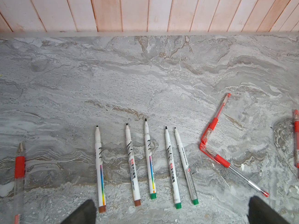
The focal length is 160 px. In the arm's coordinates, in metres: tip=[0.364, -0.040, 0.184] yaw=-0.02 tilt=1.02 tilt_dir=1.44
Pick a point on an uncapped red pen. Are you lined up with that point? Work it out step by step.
Uncapped red pen: pixel (18, 177)
Spot straight below the gripper: (151, 214)
Error right in the picture ~ -0.195 m
Error up in the picture ~ 0.043 m
Picture right, in the arm's axes = (cos(yaw), sin(yaw)) = (cos(-0.02), sin(-0.02)) = (1.000, -0.020)
Picture up, in the arm's axes = (-sin(yaw), cos(yaw)) = (0.020, 1.000)
Move = error right * picture right + error up * picture up = -0.195 * (1.000, -0.020) + 0.043 * (0.020, 1.000) = (-0.194, 0.047) m
New position = tip + move = (0.364, -0.040) + (-0.194, 0.047) = (0.170, 0.007) m
Distance to move = sqrt((-0.194)**2 + 0.047**2) = 0.200 m
Lined up (within 0.02 m)? 0.200 >= 0.02, so no
